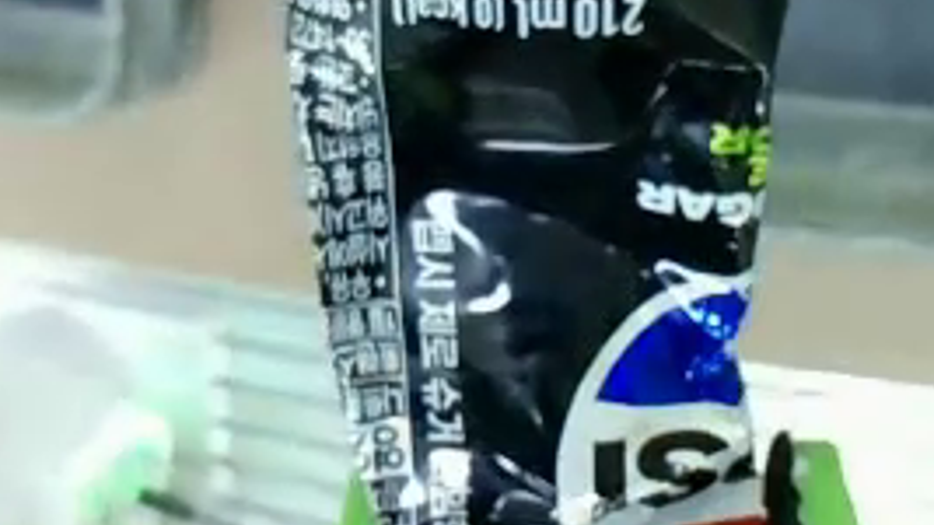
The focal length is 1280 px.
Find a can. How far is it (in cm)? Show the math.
Pixel: (554, 281)
Opposite edges: (331, 333), (737, 343)
Span in the image = √((737 - 331)² + (343 - 333)²) = 406 px
Real span ≈ 3.7 cm
Depth = focal length · real span / span in the image = 1280 · 3.7 / 406 = 11.7 cm
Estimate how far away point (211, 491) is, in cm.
80.4
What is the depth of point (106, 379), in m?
0.78
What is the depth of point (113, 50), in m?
0.47
